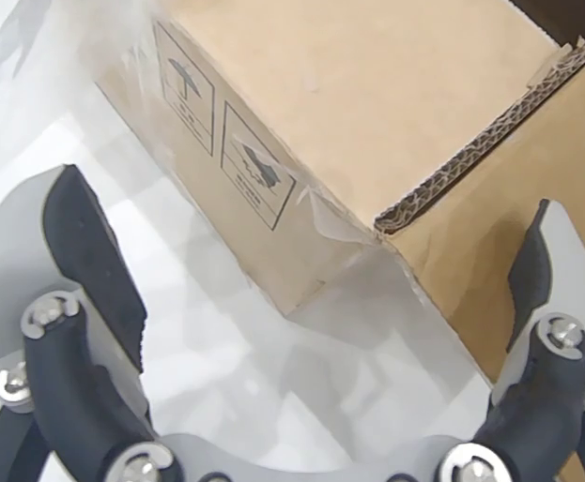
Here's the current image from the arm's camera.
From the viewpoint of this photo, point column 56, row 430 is 70 millimeters away.
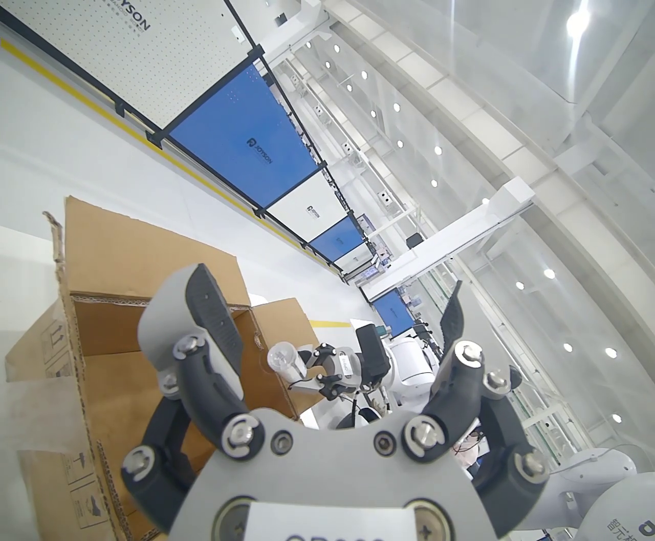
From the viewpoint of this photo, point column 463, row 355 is 80 millimeters away.
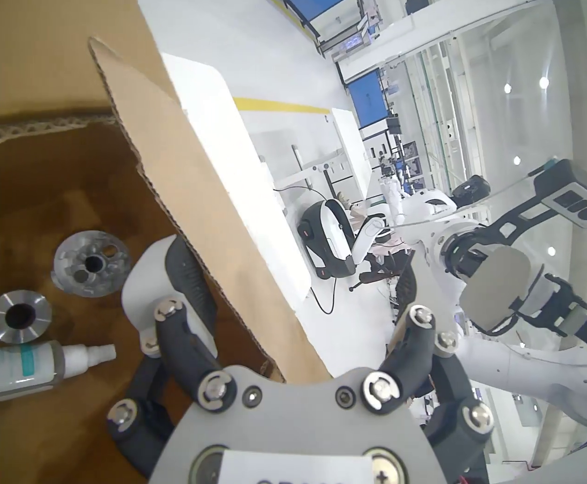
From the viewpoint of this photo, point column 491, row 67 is 4470 millimeters away.
